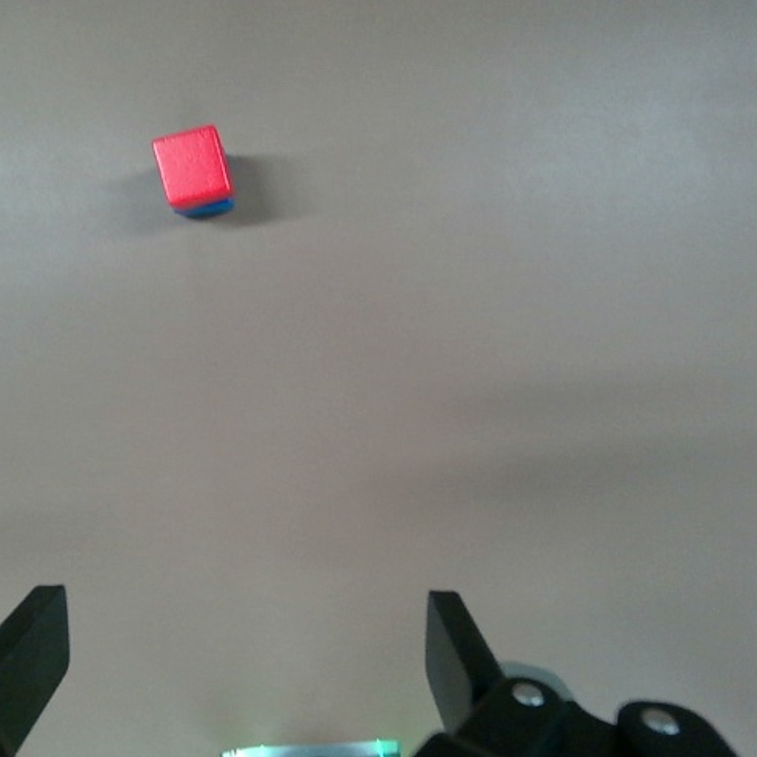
How far laterally do the gripper fingers have to travel to be aligned with the red block seen at <189, 157>?
=> Left by 65 millimeters
Give the along-axis distance from the fingertip plane to the red block seen at <189, 157>.
=> Approx. 323 millimeters
Is the blue block seen at <220, 206> less than 200 millimeters from where the fingers end?
=> No
